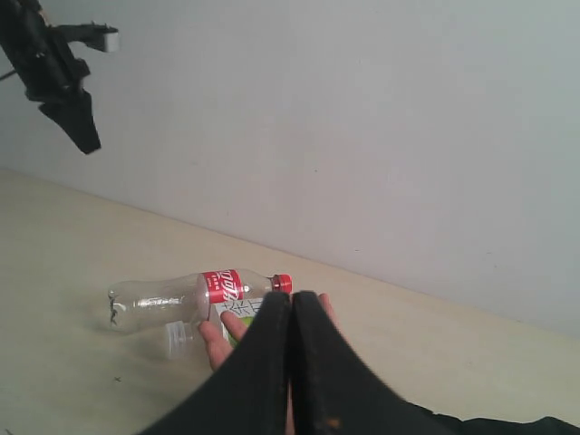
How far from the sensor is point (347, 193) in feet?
2.386

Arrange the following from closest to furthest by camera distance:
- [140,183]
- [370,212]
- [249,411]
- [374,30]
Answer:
[249,411] < [374,30] < [370,212] < [140,183]

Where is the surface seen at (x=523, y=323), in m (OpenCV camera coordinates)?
(0.360, 0.190, 0.692)

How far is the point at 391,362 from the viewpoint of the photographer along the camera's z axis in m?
0.567

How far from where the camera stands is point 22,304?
1.882ft

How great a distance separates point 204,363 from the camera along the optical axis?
52.1cm

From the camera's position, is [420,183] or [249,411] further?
[420,183]

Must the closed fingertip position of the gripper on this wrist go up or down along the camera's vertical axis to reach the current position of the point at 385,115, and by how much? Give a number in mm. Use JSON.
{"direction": "up", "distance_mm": 160}

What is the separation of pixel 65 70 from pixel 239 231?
0.446 m

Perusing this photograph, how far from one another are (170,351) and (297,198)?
34.4cm

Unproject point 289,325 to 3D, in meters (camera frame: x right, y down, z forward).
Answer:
(0.000, 0.028, 0.098)

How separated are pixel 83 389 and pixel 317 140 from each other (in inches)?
18.18

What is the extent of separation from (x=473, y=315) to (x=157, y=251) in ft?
1.683

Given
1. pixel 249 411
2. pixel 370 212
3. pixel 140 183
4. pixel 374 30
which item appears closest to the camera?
pixel 249 411

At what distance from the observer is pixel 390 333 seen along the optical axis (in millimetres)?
622

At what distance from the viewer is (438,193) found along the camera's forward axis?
0.679 metres

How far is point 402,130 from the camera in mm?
665

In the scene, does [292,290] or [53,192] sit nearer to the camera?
[292,290]

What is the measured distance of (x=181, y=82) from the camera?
0.761m

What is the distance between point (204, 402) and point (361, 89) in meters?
0.640

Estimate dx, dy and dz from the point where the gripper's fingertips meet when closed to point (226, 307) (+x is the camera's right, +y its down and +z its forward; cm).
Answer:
(-7.5, 9.3, 40.5)

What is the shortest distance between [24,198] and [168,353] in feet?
1.755

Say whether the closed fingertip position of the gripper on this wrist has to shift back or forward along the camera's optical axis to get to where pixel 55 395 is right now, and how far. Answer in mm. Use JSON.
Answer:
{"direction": "forward", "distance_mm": 333}

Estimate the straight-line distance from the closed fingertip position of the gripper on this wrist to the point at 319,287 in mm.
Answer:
594

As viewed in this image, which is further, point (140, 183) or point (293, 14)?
point (140, 183)

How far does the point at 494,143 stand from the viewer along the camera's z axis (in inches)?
24.78

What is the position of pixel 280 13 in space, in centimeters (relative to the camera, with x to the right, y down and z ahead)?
(-1.2, -27.9, 66.9)
